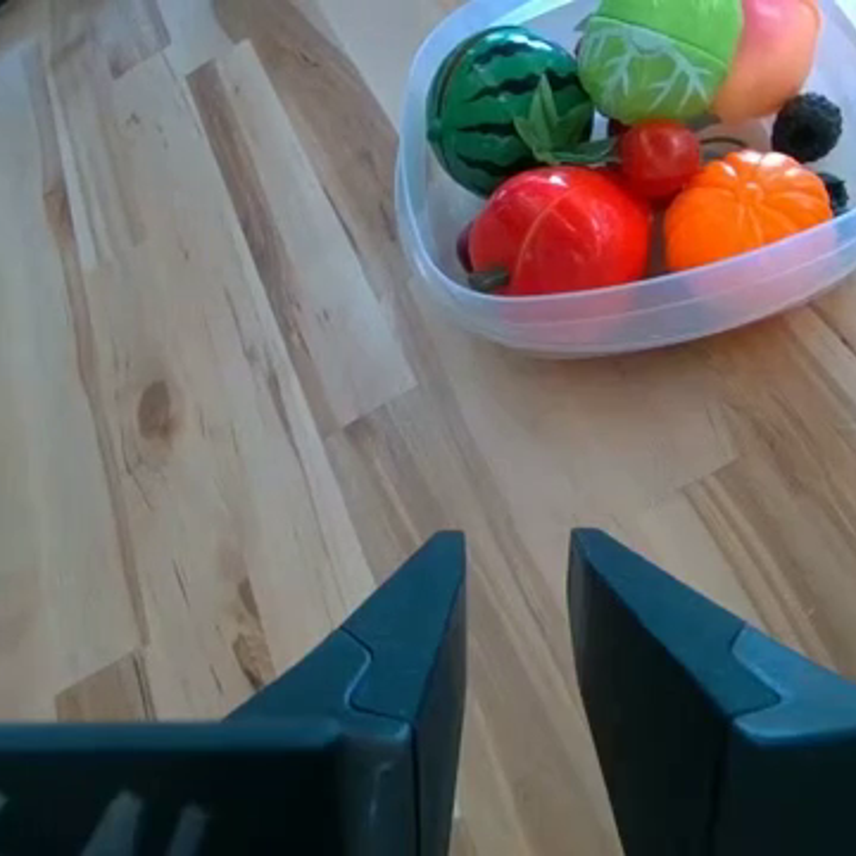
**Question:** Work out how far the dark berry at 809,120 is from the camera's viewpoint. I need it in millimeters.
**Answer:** 277

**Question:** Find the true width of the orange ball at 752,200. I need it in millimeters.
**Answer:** 33

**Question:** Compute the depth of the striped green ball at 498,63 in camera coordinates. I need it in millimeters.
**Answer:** 282

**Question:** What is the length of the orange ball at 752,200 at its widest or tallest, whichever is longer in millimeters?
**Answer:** 51

